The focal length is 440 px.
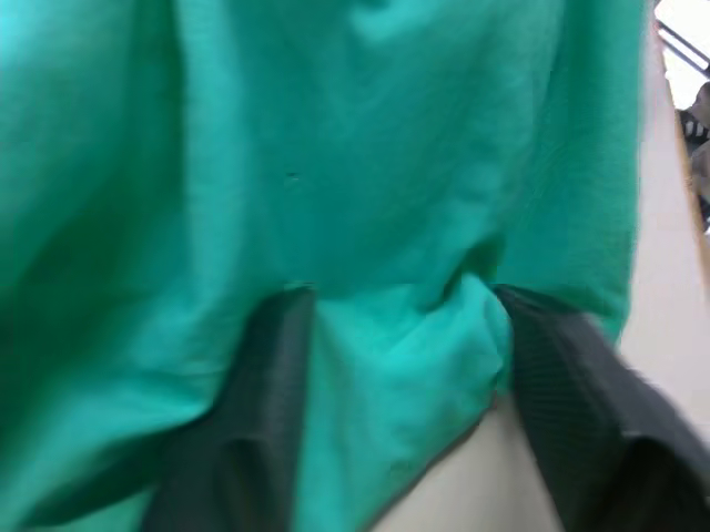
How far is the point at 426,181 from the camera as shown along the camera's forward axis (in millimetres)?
87

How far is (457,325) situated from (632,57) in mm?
61

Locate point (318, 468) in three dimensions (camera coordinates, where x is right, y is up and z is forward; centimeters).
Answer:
(-0.7, -3.7, 8.0)

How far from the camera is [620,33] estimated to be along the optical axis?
0.080m

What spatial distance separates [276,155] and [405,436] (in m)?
0.057

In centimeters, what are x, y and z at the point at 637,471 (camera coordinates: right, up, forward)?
(3.9, -2.8, 5.9)

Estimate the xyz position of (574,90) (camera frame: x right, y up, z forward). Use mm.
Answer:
(43, 34, 85)

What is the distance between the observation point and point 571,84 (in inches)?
3.34

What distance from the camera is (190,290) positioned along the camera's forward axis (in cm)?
6.6

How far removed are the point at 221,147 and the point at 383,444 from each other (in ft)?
0.197

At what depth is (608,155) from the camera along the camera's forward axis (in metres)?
0.083

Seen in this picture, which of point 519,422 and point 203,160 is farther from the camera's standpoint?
point 519,422

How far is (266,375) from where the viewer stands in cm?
6.3

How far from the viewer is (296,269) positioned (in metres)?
0.087

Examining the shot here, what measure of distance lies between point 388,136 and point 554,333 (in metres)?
0.045

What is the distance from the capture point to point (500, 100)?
0.083 metres

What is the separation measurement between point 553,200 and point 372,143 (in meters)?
0.040

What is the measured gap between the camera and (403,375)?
0.281 ft

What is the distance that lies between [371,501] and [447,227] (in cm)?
5.5
